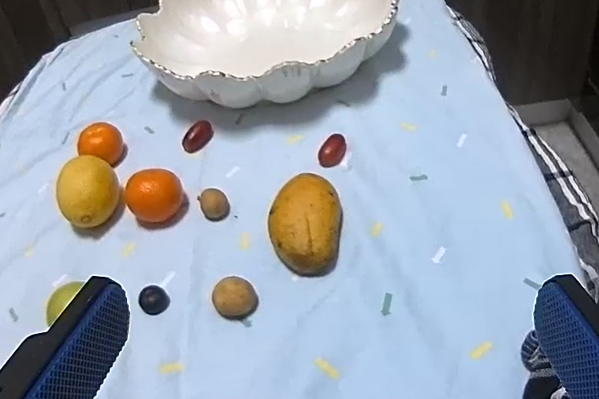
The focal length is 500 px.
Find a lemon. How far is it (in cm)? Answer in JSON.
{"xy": [86, 191], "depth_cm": 35.2}
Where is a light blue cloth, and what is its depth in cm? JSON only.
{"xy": [404, 305], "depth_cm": 29.5}
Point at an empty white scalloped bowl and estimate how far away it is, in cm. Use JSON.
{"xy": [272, 30], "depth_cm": 57.4}
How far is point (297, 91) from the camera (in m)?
0.429
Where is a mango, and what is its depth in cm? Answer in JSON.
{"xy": [304, 222], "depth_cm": 32.4}
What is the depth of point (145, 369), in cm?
27.5
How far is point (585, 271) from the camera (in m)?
0.290
